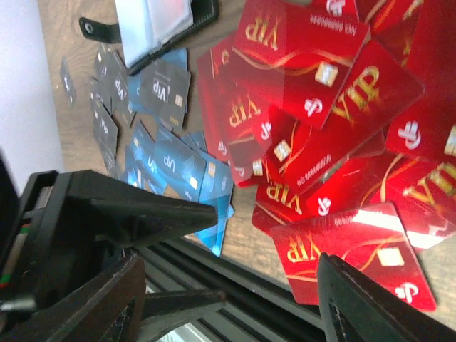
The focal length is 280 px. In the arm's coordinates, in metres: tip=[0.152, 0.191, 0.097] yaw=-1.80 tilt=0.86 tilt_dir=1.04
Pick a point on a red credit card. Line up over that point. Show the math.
Red credit card: at (366, 236)
Spot straight below the gripper: (349, 212)
Offset right in the image ≈ 0.011 m
Offset up in the image ≈ -0.011 m
Image right, in the arm's axes = (cos(yaw), sin(yaw)) = (cos(-1.80), sin(-1.80)) = (-0.227, -0.974)
Image up, in the arm's axes = (-sin(yaw), cos(yaw)) = (0.974, -0.227)
Move = offset right · image right + offset up · image up = 0.011 · (-0.227, -0.974) + (-0.011) · (0.974, -0.227) = (-0.013, -0.008) m
Goal = tip + move = (0.152, 0.191) + (-0.013, -0.008) = (0.139, 0.183) m
Distance to move = √((-0.013)² + (-0.008)²) = 0.015 m
Lined up already (within 0.02 m)? 0.015 < 0.02, so yes
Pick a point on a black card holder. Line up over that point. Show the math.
Black card holder: at (95, 28)
Spot straight below the gripper: (349, 212)
Offset right in the image ≈ -0.269 m
Offset up in the image ≈ 0.142 m
Image right, in the arm's axes = (cos(yaw), sin(yaw)) = (cos(-1.80), sin(-1.80)) = (-0.227, -0.974)
Image up, in the arm's axes = (-sin(yaw), cos(yaw)) = (0.974, -0.227)
Move = offset right · image right + offset up · image up = -0.269 · (-0.227, -0.974) + 0.142 · (0.974, -0.227) = (0.199, 0.230) m
Goal = tip + move = (0.152, 0.191) + (0.199, 0.230) = (0.351, 0.421) m
Distance to move = √(0.199² + 0.230²) = 0.304 m
Lined up already (within 0.02 m)? 0.304 ≥ 0.02, so no
